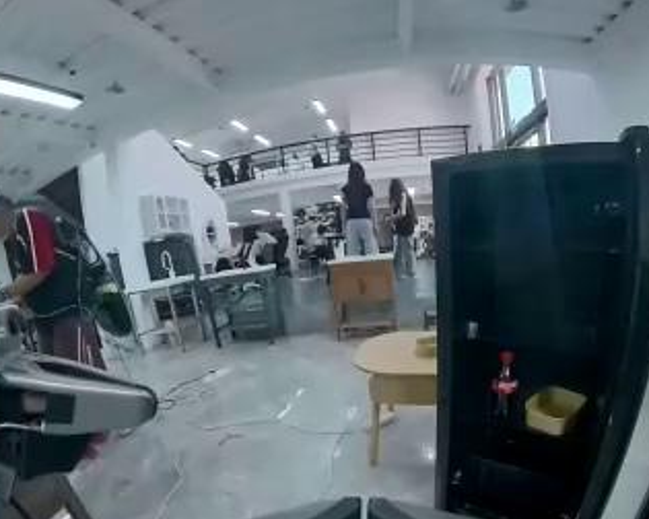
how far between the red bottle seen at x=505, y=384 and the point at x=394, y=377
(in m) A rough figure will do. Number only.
0.5
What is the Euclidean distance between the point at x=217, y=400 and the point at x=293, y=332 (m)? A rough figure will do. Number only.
1.5
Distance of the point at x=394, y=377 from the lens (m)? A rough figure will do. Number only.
1.0
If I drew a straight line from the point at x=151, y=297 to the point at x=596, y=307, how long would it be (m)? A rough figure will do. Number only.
4.3
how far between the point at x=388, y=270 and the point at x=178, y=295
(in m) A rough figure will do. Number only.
2.6
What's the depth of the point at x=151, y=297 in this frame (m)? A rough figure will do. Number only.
3.8
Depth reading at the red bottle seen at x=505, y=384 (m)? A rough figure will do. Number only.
0.6
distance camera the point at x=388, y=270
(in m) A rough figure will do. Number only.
2.7
